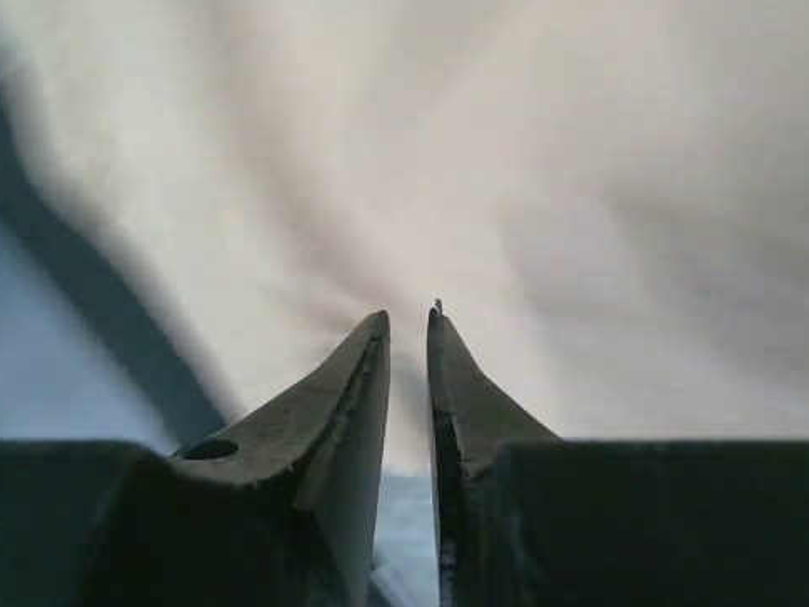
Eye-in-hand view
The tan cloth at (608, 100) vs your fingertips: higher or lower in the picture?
Higher.
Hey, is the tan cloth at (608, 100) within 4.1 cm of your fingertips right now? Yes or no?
No.
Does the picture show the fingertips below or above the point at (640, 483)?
Above.
